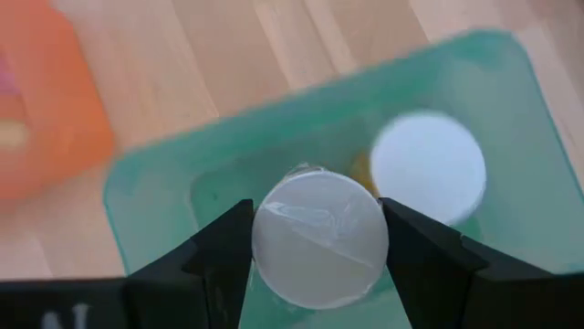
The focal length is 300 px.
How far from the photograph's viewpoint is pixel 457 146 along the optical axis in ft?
0.353

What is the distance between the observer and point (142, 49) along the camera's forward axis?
0.620 feet

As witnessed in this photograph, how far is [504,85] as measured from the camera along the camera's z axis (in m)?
0.182

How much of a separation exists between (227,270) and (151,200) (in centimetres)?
13.2

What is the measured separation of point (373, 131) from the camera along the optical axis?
0.182m

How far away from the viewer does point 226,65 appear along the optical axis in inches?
7.37

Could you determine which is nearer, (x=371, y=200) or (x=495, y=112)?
(x=371, y=200)

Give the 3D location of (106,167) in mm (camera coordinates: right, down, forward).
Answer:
(-117, 1, 186)

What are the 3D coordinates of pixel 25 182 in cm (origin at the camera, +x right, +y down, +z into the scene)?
(-16.1, 1.0, 17.7)

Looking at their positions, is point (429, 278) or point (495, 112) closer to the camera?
point (429, 278)

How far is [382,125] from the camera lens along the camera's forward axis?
18.2cm

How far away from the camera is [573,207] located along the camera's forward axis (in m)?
0.176

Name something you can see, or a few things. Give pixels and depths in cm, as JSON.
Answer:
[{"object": "white cap", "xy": [319, 239], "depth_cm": 9.1}]

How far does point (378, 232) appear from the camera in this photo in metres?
0.090

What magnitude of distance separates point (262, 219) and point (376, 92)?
0.127 metres

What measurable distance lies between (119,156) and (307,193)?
0.148 m

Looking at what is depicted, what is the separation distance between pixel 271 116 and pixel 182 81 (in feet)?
0.202

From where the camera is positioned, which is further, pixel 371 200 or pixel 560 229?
pixel 560 229
